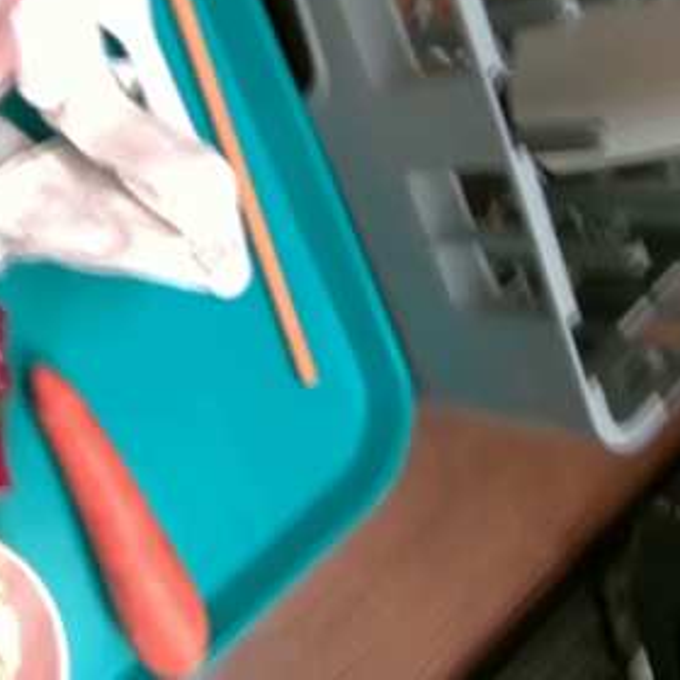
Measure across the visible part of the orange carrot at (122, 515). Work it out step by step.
True span ≈ 2.2 cm
Endpoints: (88, 532), (147, 503)
Span in pixels = sqrt((147 - 88)^2 + (532 - 503)^2) = 66 px
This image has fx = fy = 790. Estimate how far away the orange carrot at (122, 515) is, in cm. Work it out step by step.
Depth = focal length * true span / span in pixels = 790 * 2.2 / 66 = 26.3 cm
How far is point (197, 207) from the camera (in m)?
0.237
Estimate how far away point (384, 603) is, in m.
0.378
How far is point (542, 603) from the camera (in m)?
0.444
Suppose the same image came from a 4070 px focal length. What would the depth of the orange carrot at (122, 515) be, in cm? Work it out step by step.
Depth = focal length * true span / span in pixels = 4070 * 2.2 / 66 = 135.7 cm
